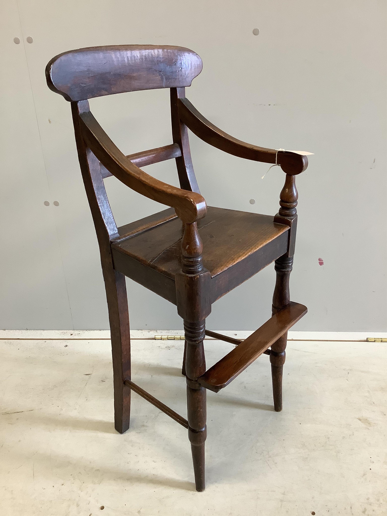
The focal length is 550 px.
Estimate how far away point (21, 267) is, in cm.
194.0
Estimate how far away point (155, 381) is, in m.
1.772
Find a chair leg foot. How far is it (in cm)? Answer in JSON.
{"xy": [119, 347], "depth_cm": 142.8}
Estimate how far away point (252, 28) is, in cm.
153.7
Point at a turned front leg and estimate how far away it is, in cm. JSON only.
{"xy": [194, 340], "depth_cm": 119.6}
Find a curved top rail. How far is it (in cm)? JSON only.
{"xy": [121, 69], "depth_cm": 124.3}
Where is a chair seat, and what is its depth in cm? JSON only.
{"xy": [220, 246], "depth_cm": 126.6}
